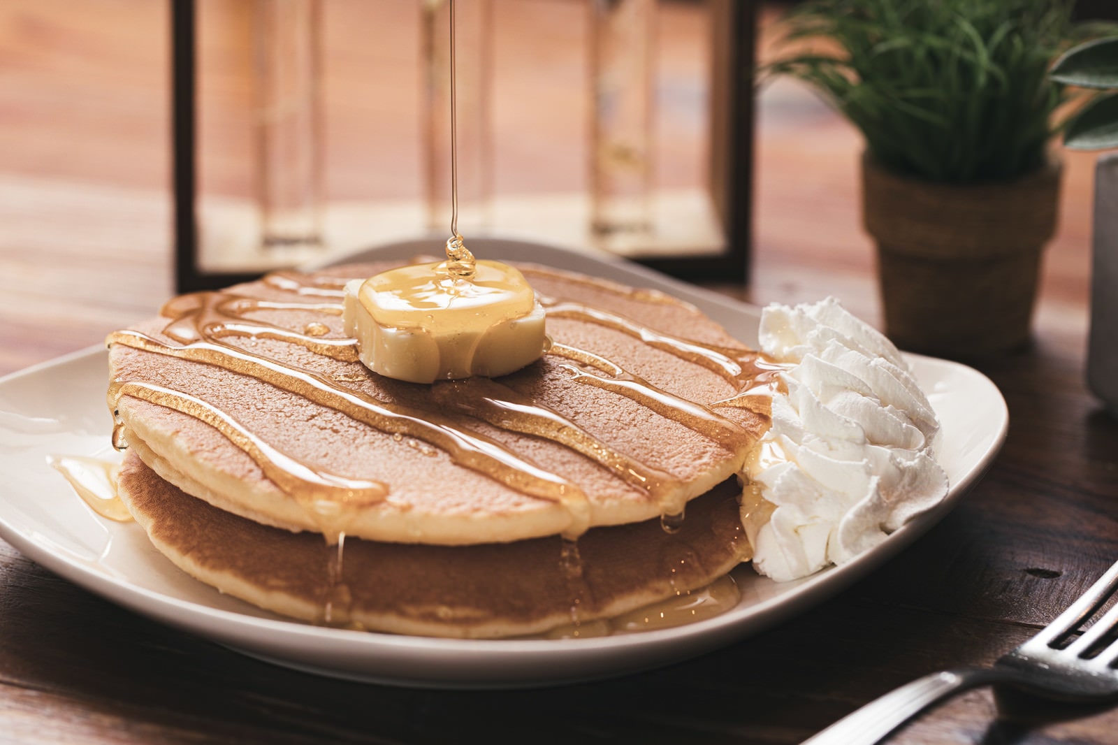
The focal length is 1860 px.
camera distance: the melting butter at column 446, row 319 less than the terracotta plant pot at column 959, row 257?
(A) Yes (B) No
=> (A) Yes
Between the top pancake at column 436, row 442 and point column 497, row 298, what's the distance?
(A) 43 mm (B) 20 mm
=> (A) 43 mm
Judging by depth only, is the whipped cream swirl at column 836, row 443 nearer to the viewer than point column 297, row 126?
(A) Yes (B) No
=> (A) Yes
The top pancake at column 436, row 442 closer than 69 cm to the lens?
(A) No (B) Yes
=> (B) Yes
